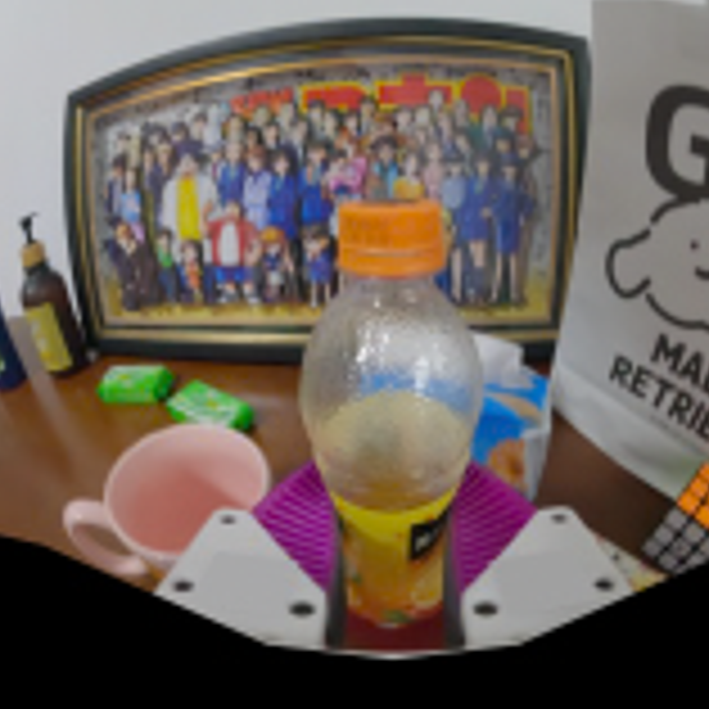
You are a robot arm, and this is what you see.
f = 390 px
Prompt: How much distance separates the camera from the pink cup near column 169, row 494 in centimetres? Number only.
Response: 21.4

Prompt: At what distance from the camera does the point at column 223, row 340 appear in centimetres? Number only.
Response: 42.4

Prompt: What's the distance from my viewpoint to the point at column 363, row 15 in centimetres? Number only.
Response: 30.1

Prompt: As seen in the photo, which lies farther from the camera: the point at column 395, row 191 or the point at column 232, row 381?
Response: point at column 232, row 381

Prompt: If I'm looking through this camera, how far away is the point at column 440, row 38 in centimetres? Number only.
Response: 27.3

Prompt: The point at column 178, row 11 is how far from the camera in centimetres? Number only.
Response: 30.2

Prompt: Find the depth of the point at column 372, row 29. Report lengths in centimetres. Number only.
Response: 27.1

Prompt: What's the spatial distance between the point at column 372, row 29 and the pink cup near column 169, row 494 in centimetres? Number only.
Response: 40.8

